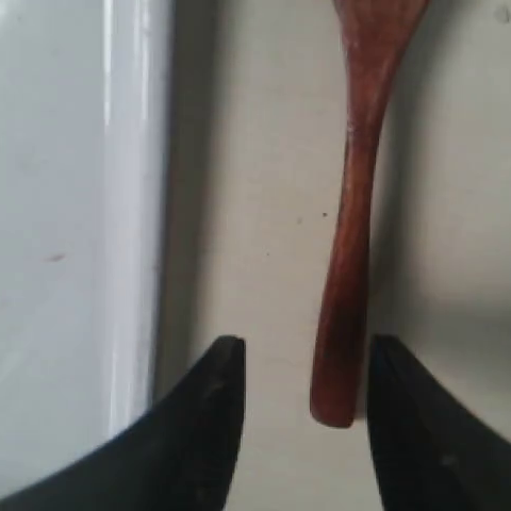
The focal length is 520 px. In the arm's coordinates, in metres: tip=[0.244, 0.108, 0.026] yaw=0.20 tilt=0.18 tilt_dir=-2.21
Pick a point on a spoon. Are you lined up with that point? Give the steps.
Spoon: at (355, 235)
Going straight down, the gripper lands at: (323, 293)
Error right in the picture ≈ 0.007 m
Error up in the picture ≈ 0.020 m
Picture right, in the arm's axes = (cos(yaw), sin(yaw)) = (cos(0.20), sin(0.20)) = (0.980, 0.199)
Picture up, in the arm's axes = (-sin(yaw), cos(yaw)) = (-0.199, 0.980)
Move = error right * picture right + error up * picture up = 0.007 * (0.980, 0.199) + 0.020 * (-0.199, 0.980) = (0.003, 0.021) m
New position = tip + move = (0.244, 0.108) + (0.003, 0.021) = (0.247, 0.129) m
Length of the move = sqrt(0.003^2 + 0.021^2) = 0.021 m
Lined up (within 0.02 m)? 0.021 >= 0.02, so no
